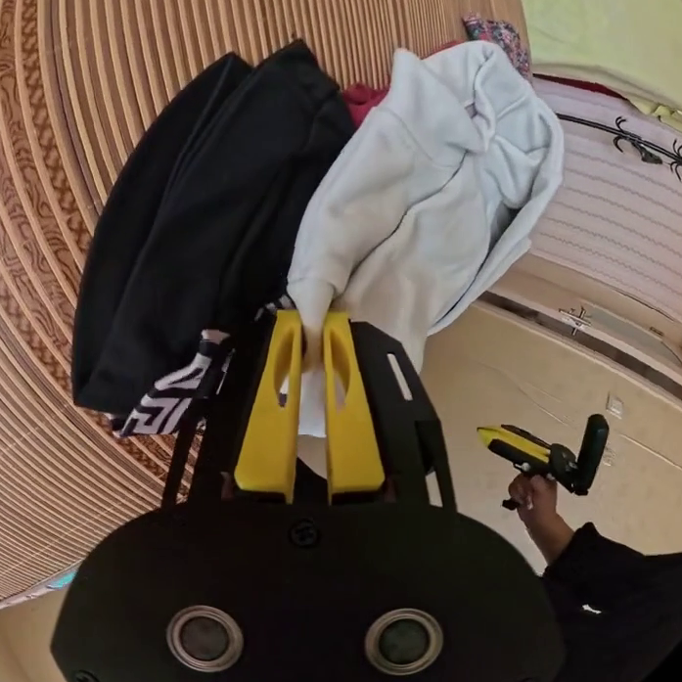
depth to pixel (129, 160) (centimeters):
8.8
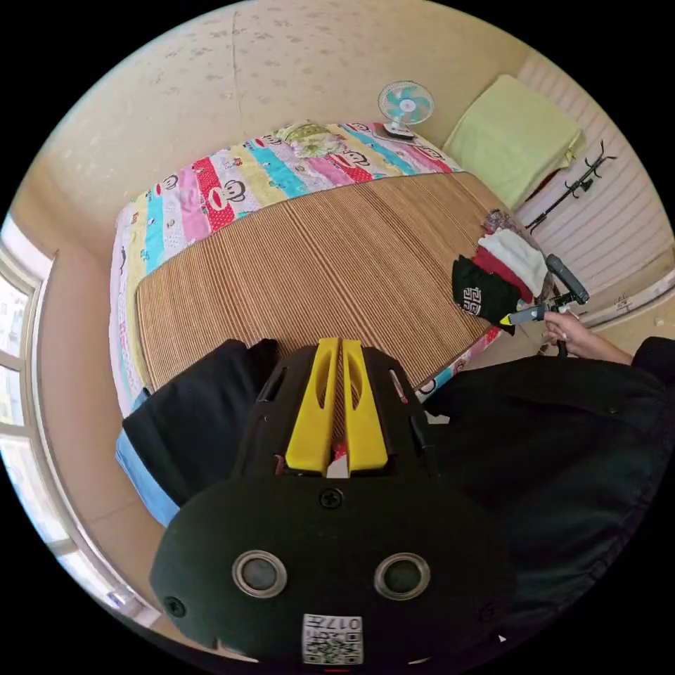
depth to pixel (358, 322) (centimeters):
63.6
